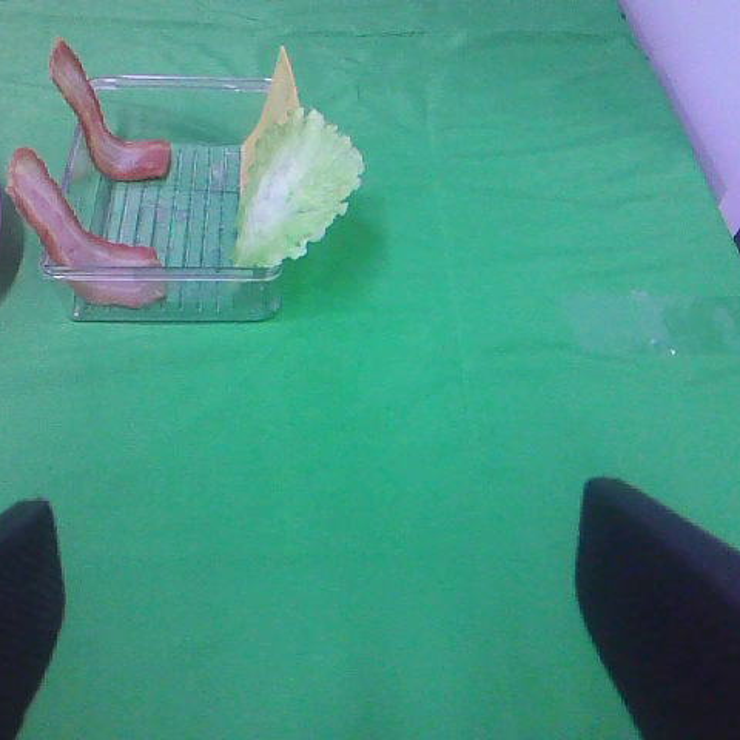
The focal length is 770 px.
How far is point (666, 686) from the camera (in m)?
0.097
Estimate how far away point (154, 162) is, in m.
0.531
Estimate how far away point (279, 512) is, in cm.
38.0
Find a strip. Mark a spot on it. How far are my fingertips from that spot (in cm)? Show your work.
Where the fingertips would meet: at (309, 542), depth ~ 12.0 cm
Strip: at (117, 158), depth ~ 52.6 cm
Forward = object depth - fingertip depth = 52.6 - 12.0 = 40.6 cm
Right of the fingertips ~ -12.9 cm
Down from the fingertips ~ -15.7 cm
Distance = sqrt(forward**2 + right**2 + down**2) = sqrt(40.6**2 + (-12.9)**2 + (-15.7)**2) = 45.4 cm
